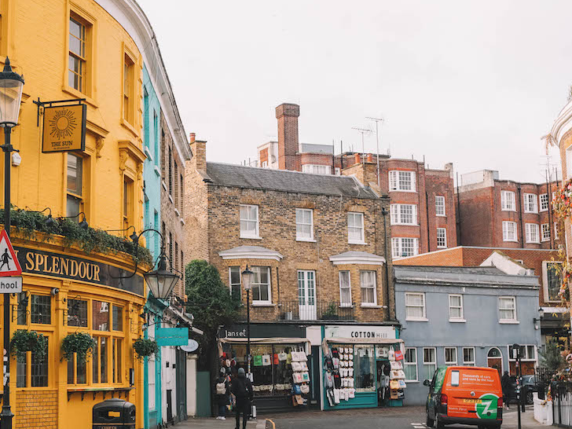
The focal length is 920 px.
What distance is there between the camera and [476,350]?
4869 cm

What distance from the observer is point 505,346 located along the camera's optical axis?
49.7 m

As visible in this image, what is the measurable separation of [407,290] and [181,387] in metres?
16.5

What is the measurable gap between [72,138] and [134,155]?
195 inches

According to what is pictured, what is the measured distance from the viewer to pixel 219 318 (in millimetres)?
40738

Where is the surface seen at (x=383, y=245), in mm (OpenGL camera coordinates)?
(5014, -1591, -47140)

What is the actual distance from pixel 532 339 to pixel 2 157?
3921 cm

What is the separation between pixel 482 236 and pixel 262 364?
33578 millimetres

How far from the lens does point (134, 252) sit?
70.2ft

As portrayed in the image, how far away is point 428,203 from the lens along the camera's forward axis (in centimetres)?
6956

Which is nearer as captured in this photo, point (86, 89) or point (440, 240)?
point (86, 89)

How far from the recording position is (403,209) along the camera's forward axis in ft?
225

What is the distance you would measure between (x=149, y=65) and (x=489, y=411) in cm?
1365

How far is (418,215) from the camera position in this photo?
2711 inches

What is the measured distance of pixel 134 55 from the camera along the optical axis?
76.0ft

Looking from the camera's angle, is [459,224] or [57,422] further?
[459,224]

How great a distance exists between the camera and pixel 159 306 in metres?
26.6

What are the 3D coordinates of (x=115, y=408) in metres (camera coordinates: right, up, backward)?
(-2.45, -2.80, -13.22)

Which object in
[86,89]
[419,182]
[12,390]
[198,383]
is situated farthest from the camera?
[419,182]

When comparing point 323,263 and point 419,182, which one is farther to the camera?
point 419,182

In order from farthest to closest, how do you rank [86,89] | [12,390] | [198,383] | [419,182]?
[419,182] → [198,383] → [86,89] → [12,390]

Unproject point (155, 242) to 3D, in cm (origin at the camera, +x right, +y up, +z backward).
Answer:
(-411, -88, -2881)

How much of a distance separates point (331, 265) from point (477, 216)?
29.1m
